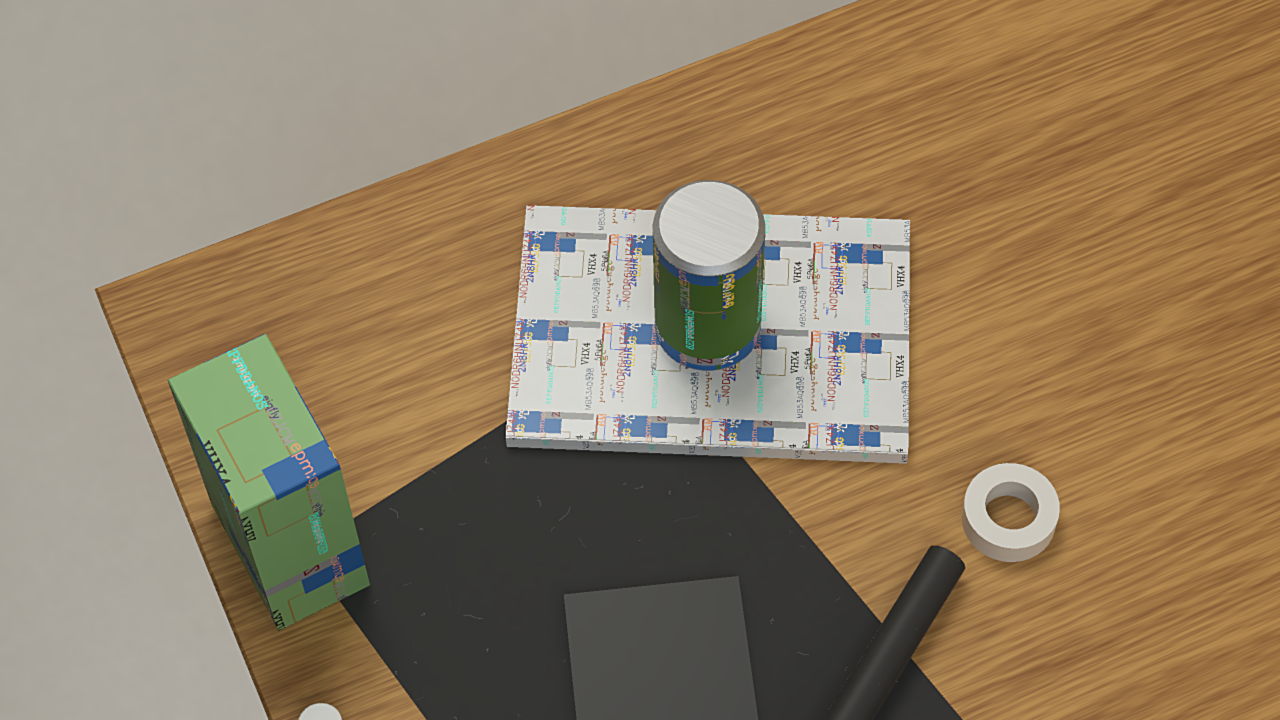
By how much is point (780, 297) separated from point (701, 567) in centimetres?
18.7

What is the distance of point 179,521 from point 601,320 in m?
0.896

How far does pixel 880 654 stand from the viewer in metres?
1.537

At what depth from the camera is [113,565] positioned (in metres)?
2.426

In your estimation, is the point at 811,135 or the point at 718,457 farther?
the point at 811,135

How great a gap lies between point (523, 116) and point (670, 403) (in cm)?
107.0

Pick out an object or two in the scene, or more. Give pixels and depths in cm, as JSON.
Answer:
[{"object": "box", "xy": [271, 480], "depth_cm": 144.8}, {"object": "can", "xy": [708, 274], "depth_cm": 154.0}]

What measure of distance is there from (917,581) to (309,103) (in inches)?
50.24

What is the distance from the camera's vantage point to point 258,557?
1.491 m

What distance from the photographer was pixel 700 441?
1.621 metres

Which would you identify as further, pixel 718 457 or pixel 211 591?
pixel 211 591

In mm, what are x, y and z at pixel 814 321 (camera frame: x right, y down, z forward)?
(109, -24, 1661)

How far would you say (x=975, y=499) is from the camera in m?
1.592

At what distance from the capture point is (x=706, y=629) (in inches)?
61.70

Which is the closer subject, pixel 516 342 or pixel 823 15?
pixel 516 342

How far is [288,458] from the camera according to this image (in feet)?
4.772

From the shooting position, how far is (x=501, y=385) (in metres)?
1.657

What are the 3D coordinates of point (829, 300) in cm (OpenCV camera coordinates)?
(11.9, -3.7, 166.8)
